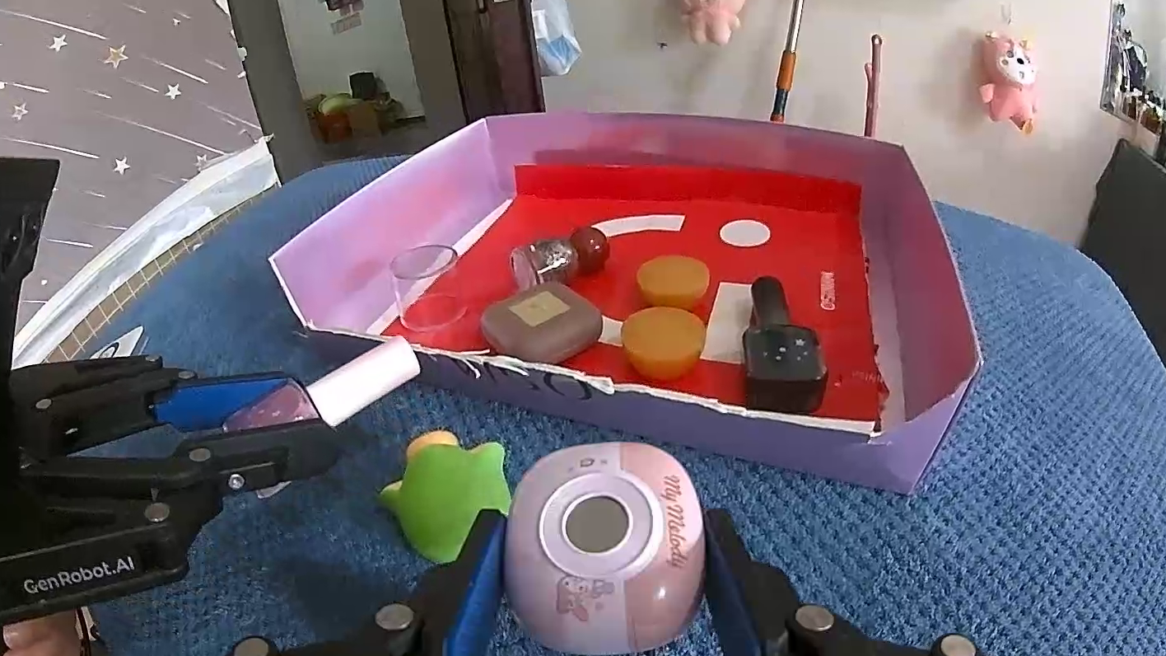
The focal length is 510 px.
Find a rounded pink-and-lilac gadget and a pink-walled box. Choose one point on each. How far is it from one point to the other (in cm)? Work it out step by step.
Rounded pink-and-lilac gadget: at (602, 552), depth ≈ 10.3 cm
Pink-walled box: at (456, 188), depth ≈ 34.8 cm
Gap in the image plane ≈ 21.8 cm
Depth gap = 34.8 − 10.3 = 24.5 cm
Total distance = √(gap in the image plane² + depth gap²) = √(21.8² + 24.5²) = 32.8 cm
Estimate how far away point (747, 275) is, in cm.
27.3
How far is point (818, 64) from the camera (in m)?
0.95
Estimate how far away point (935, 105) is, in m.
0.89
